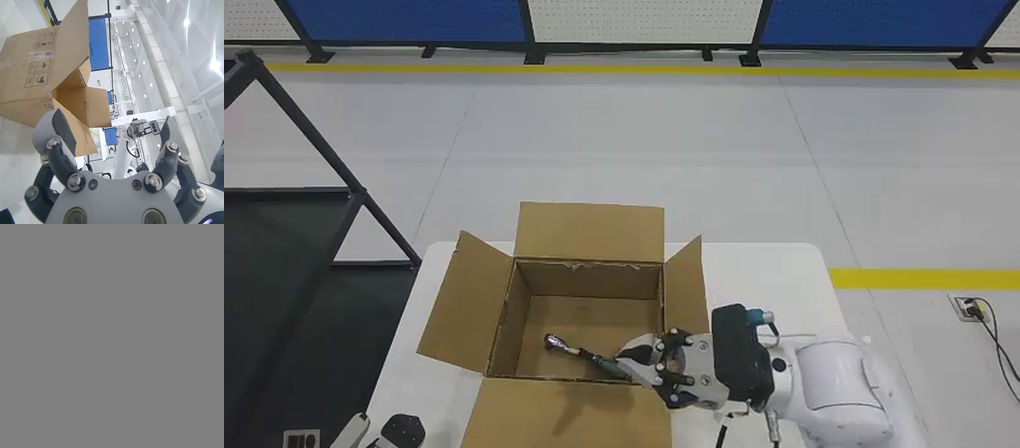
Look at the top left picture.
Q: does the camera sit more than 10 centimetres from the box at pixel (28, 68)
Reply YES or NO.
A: YES
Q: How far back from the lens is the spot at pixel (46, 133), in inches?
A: It's roughly 3.2 inches from the lens.
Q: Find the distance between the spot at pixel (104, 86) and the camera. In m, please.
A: Estimated at 4.085 metres.
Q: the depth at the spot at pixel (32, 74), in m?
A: Roughly 0.225 metres.
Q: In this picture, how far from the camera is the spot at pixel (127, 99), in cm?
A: Estimated at 685.1 centimetres.
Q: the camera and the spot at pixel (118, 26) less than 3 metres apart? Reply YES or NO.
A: NO
